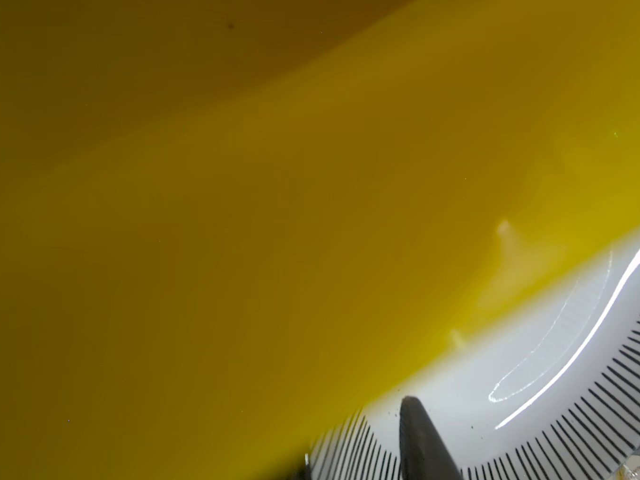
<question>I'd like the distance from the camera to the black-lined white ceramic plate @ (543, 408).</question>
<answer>Close to 17.7 centimetres.</answer>
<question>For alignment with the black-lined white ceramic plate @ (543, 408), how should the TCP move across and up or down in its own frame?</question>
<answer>Shift 10.7 centimetres right and 7.1 centimetres down.</answer>
